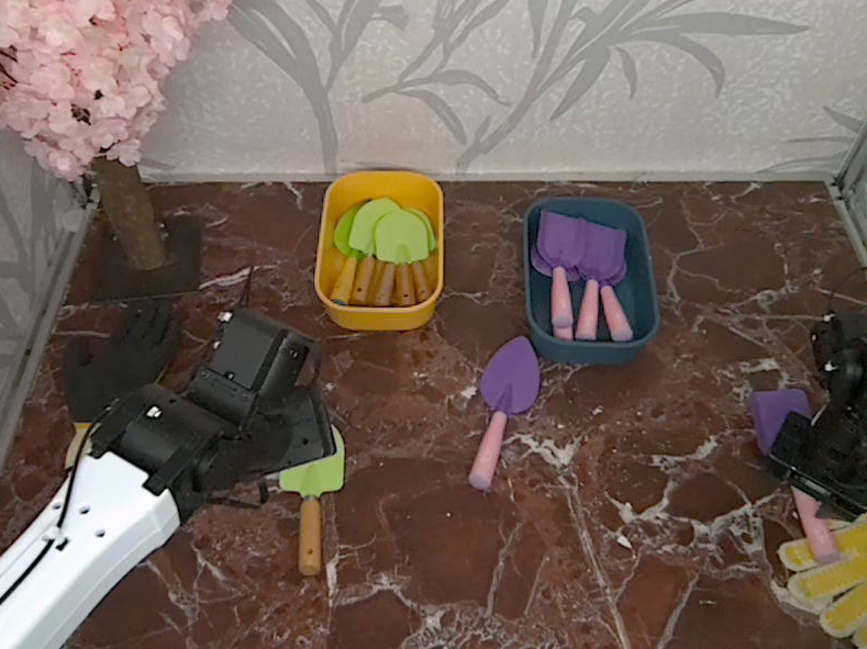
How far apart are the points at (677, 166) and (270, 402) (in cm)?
87.6
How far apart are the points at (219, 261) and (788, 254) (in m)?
0.806
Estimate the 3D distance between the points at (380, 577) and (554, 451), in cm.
24.6
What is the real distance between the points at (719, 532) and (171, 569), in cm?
59.7
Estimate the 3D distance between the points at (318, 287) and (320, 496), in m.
0.261
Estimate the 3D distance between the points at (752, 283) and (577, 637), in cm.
54.0
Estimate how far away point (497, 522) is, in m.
0.899
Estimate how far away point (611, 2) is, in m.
1.056
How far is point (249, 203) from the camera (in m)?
1.212
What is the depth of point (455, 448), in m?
0.955
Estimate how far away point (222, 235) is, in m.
1.170
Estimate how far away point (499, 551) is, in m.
0.879
